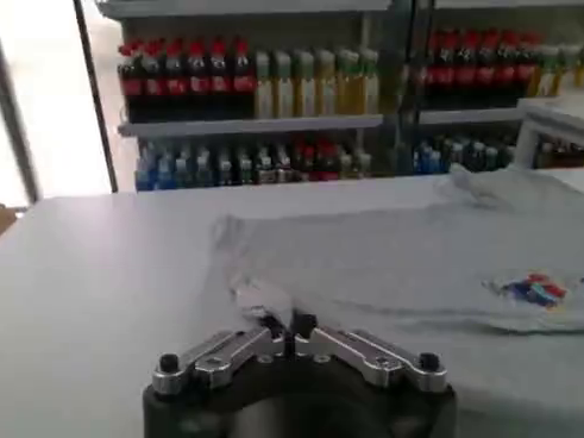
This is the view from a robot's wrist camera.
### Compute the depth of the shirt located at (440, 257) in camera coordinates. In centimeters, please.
44.4 cm.

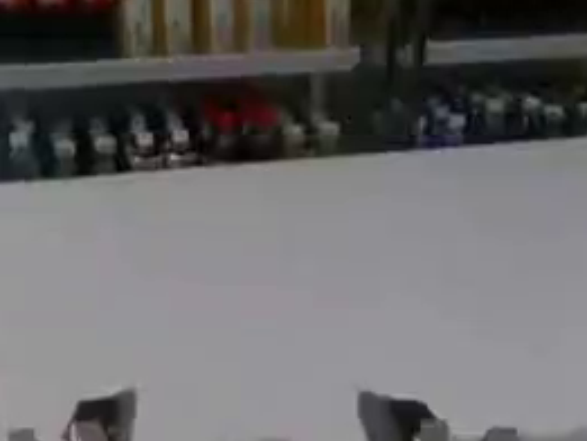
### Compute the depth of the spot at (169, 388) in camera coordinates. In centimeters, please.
33.8 cm.

